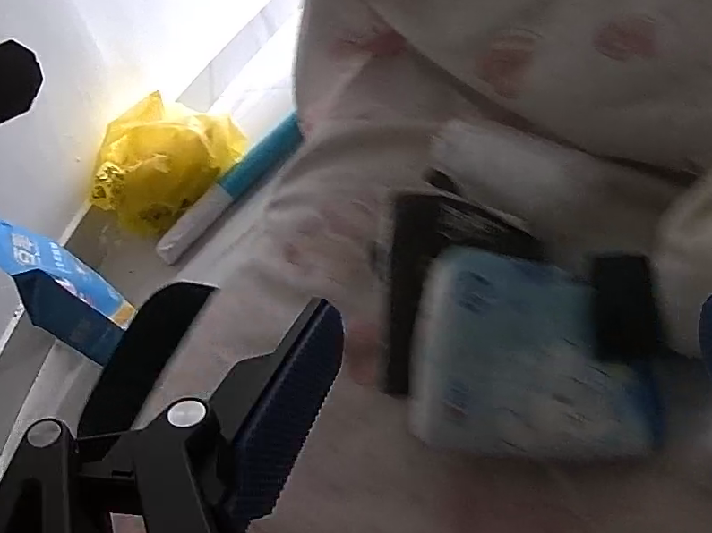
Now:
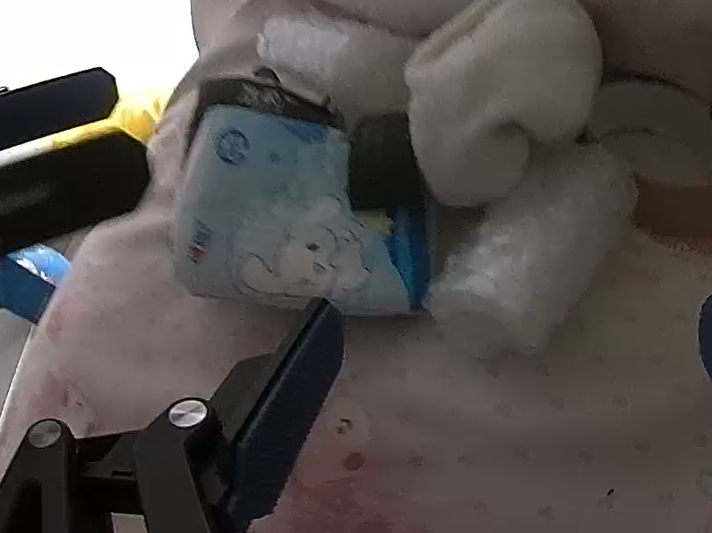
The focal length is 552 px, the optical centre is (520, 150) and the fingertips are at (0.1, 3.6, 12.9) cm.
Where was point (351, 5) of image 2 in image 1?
[531, 115]
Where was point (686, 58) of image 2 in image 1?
out of view
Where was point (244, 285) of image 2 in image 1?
[504, 443]
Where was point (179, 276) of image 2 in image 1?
[429, 431]
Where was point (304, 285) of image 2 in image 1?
[565, 439]
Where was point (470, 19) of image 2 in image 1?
out of view
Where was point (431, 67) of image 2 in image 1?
[697, 235]
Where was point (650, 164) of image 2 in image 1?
out of view
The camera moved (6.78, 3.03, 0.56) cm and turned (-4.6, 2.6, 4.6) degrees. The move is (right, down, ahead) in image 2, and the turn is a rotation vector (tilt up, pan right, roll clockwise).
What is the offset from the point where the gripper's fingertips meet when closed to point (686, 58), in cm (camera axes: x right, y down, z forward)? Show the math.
In image 1: out of view, so can't triangulate
Depth ≈ 16.2 cm
Right of the camera ≈ 5.1 cm
Down from the camera ≈ -2.8 cm
Offset = (right, down, depth) − fingertips = (5.1, -2.8, 16.2) − (0.1, 3.6, 12.9) = (5.0, -6.4, 3.3) cm
Would the fingertips close on that exact spot? no
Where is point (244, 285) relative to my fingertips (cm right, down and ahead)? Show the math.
In image 1: (504, 443)
Lens distortion: too large to triangulate
Depth ≈ 13.0 cm
Right of the camera ≈ -7.3 cm
Down from the camera ≈ 3.6 cm
Offset = (right, down, depth) − fingertips = (-7.3, 3.6, 13.0) − (0.1, 3.6, 12.9) = (-7.4, 0.0, 0.1) cm
Would the fingertips close on that exact spot? no
